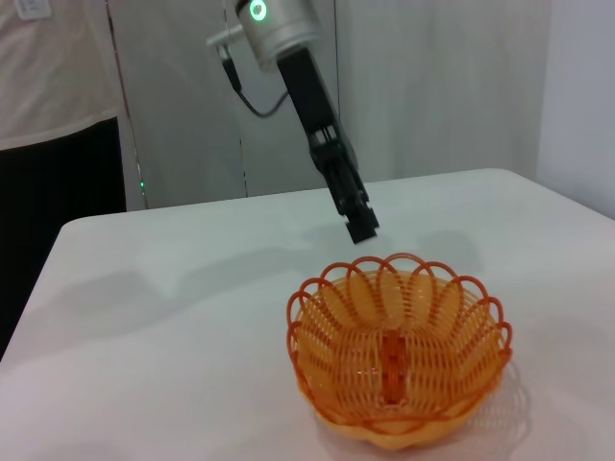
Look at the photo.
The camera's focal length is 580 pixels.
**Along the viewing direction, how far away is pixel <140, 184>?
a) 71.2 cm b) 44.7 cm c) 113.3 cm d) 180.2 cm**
d

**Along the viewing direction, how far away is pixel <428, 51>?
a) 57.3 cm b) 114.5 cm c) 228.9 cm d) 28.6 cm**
b

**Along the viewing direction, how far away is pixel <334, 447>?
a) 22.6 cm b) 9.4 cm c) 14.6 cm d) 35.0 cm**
d

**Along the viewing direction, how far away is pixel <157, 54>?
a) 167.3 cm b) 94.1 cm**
a

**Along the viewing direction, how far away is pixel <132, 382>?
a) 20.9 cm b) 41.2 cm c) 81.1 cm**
b

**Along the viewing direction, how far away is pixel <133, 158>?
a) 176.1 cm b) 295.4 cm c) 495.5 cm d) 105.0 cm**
a

